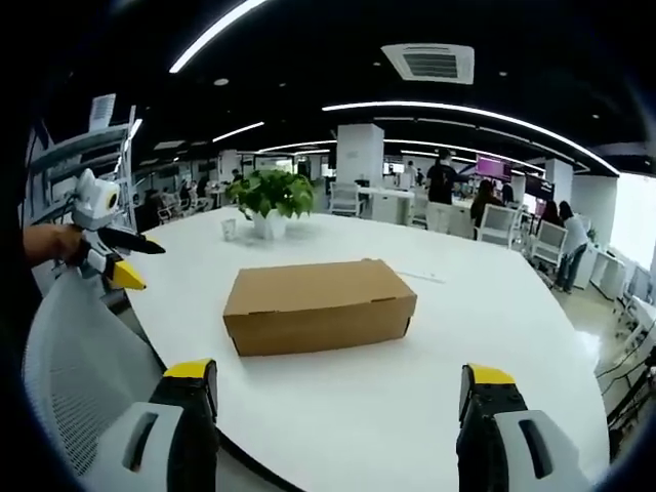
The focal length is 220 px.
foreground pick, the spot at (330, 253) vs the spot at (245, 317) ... the spot at (245, 317)
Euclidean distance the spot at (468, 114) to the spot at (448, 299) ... 5.155 m
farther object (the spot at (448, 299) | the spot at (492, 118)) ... the spot at (492, 118)
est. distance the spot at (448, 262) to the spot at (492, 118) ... 5.079 m
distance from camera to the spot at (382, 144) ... 5.332 m
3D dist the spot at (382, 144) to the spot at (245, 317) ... 6.273 m
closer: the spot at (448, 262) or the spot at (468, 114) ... the spot at (448, 262)
